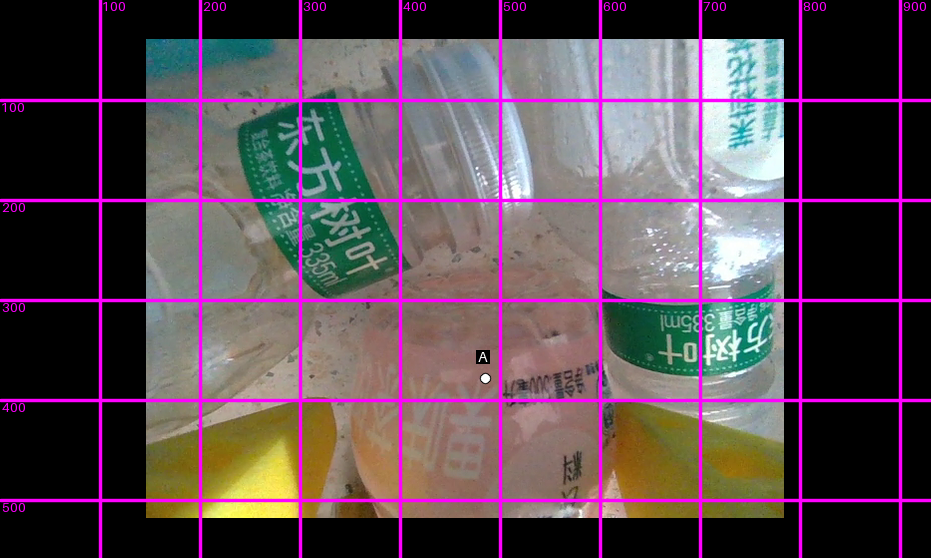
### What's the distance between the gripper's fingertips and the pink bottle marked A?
2.1cm.

